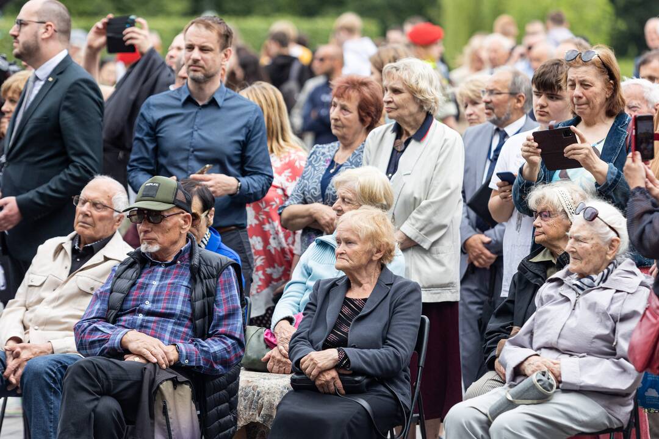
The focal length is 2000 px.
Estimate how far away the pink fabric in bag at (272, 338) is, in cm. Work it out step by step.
Endpoints: (265, 343), (302, 312)
Actual size ≈ 26.9 cm
Size in pixels = √((302 - 265)² + (343 - 312)²) = 48 px
Depth = focal length × actual size / size in pixels = 2000 × 26.9 / 48 = 1120.8 cm
